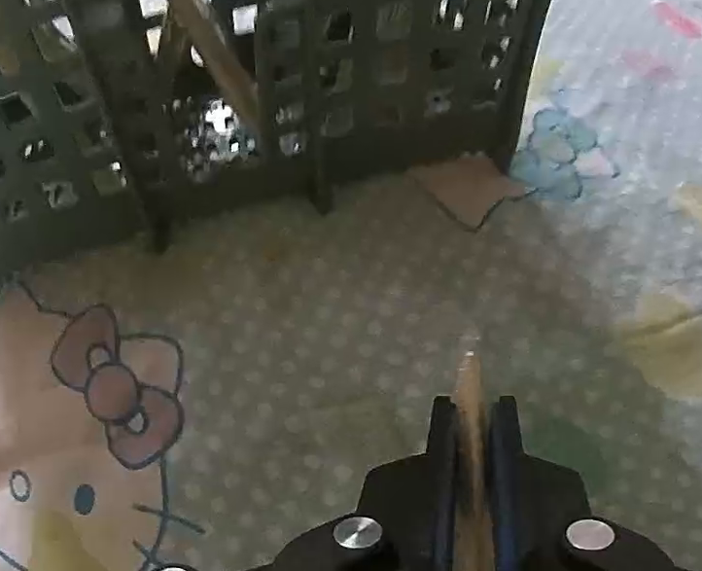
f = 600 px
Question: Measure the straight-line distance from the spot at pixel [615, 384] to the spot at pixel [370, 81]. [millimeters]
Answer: 98 mm

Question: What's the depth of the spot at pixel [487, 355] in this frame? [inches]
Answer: 5.6 in

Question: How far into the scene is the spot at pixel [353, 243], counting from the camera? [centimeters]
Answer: 16.2 cm

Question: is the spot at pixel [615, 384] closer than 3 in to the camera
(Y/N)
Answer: N

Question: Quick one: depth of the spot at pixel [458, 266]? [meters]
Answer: 0.157 m

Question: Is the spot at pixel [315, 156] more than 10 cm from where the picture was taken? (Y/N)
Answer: Y

